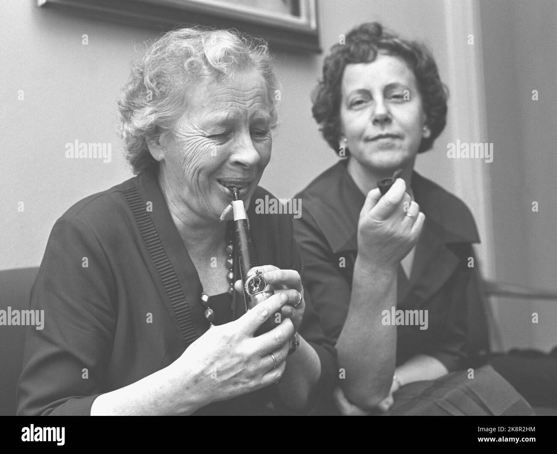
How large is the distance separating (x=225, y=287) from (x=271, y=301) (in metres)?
0.19

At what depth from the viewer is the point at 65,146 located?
1161 millimetres

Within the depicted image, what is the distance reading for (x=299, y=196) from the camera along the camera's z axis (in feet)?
4.67

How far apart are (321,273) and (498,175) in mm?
726

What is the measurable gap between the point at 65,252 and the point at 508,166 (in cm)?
129

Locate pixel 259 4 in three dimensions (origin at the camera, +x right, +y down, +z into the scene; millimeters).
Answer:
(-39, -466, 1362)

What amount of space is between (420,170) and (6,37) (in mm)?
999

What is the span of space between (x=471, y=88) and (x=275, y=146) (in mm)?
619

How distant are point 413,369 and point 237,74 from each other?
74cm

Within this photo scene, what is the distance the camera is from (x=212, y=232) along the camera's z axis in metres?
1.10

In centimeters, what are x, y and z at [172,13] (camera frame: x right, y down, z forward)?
(-20, -41, 125)

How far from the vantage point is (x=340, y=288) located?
1316 mm

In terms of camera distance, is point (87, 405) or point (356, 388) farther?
point (356, 388)

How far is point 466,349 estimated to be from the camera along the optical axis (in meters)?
1.49

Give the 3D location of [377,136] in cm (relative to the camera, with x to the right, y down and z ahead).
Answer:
(22, -20, 142)

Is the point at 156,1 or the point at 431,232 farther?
the point at 431,232

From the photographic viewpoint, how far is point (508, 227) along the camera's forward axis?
1.78 meters

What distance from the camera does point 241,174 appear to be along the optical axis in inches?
41.3

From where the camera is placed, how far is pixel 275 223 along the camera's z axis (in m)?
1.20

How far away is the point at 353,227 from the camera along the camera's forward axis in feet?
4.58

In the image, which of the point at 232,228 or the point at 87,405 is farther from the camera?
the point at 232,228
